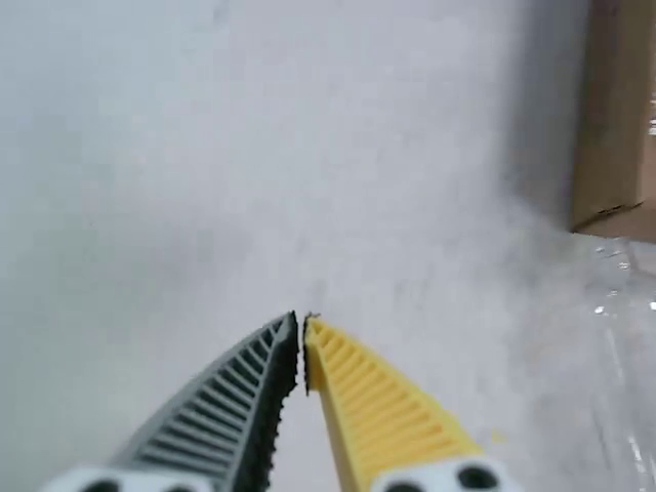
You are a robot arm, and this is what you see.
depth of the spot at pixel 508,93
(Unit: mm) About 225mm.
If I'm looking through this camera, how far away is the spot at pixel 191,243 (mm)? 224mm from the camera.
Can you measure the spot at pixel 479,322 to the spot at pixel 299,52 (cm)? Straight line: 15.9cm.
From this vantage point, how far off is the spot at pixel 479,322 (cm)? The spot at pixel 479,322 sits about 21.0cm away.
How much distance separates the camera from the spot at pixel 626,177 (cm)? Around 17.8cm.
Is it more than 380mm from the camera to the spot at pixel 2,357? no
